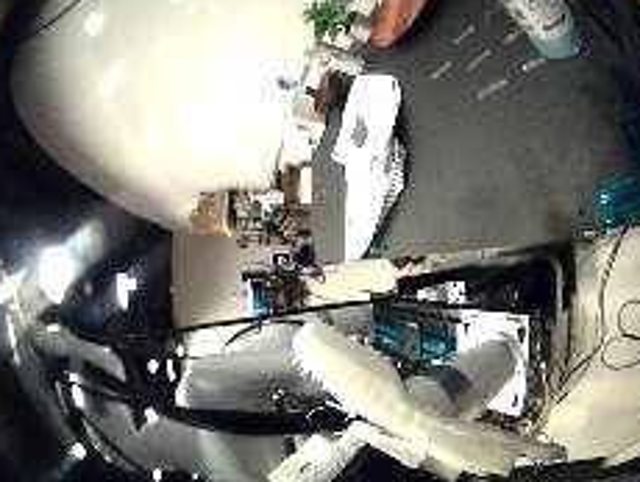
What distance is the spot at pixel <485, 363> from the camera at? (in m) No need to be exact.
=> Somewhere near 0.21 m.
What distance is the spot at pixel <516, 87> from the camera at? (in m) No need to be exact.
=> Somewhere near 0.14 m.
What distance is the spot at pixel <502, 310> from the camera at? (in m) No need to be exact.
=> Somewhere near 0.26 m.
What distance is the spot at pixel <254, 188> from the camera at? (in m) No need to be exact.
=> Somewhere near 2.63 m.
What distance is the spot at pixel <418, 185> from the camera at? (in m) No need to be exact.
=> Somewhere near 0.34 m.
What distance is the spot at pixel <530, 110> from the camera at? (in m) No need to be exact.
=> Somewhere near 0.13 m.
